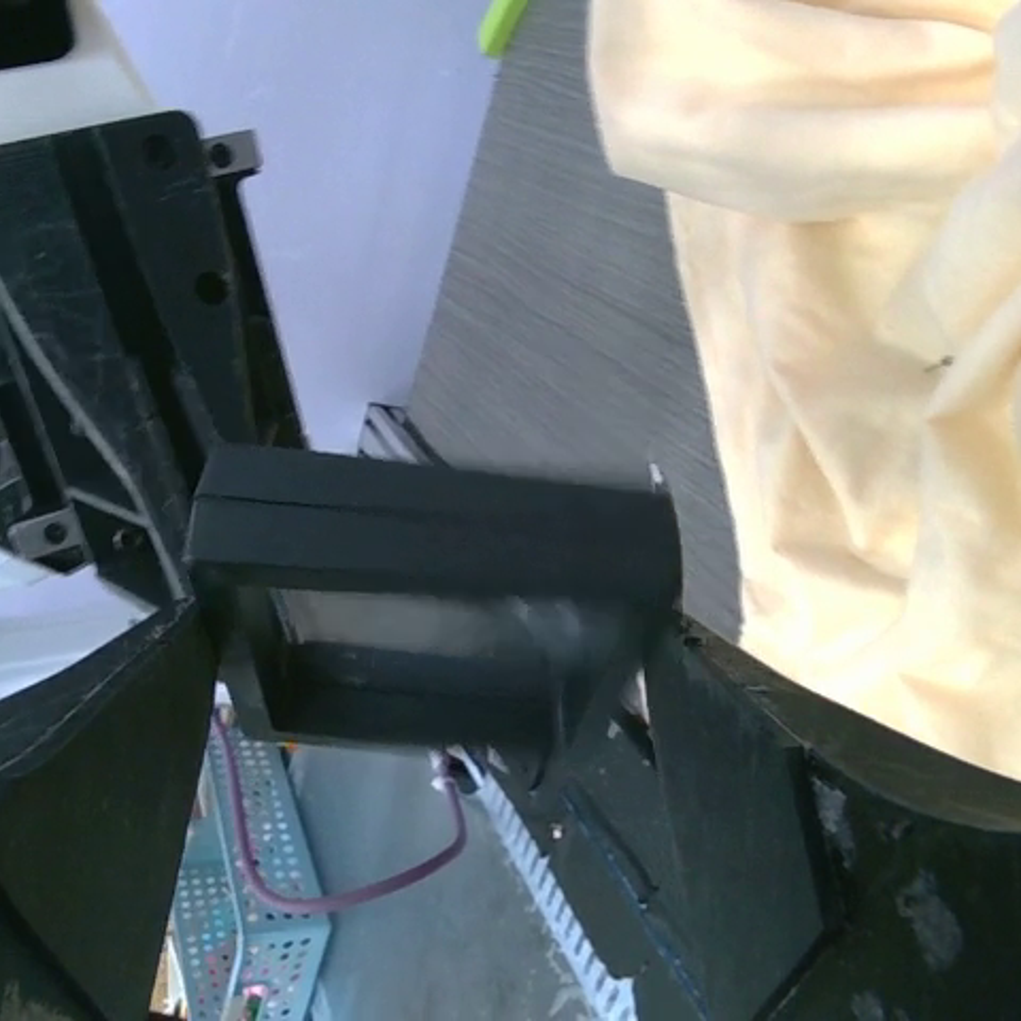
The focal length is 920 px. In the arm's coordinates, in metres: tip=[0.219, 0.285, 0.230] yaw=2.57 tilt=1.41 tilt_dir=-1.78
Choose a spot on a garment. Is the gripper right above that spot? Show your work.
Garment: pixel (1009, 192)
Where the gripper would land: (430, 617)
Gap right in the image ≈ 0.032 m
Gap up in the image ≈ 0.099 m
Image right, in the arm's axes = (cos(yaw), sin(yaw)) = (cos(2.57), sin(2.57)) = (-0.841, 0.541)
Image up, in the arm's axes = (-sin(yaw), cos(yaw)) = (-0.541, -0.841)
Move = gap right × image right + gap up × image up = 0.032 × (-0.841, 0.541) + 0.099 × (-0.541, -0.841) = (-0.080, -0.066) m
Target = tip + move = (0.219, 0.285) + (-0.080, -0.066) = (0.139, 0.219) m
Distance to move = √((-0.080)² + (-0.066)²) = 0.104 m
Lined up (within 0.02 m)? 0.104 ≥ 0.02, so no
